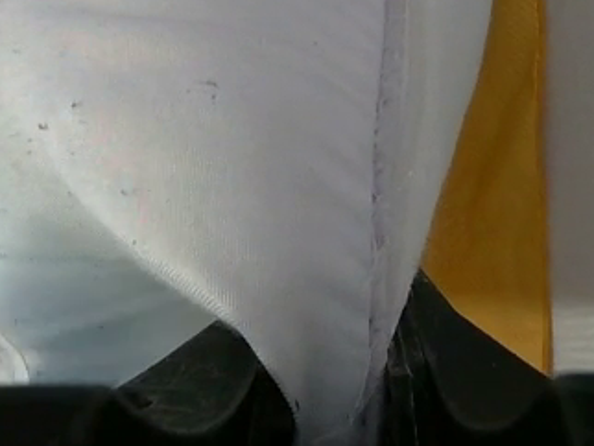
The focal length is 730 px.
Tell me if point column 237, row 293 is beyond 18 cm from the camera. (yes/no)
no
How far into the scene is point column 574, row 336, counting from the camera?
approximately 23.6 cm
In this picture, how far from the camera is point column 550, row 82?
approximately 22.9 cm
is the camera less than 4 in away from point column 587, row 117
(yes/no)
no
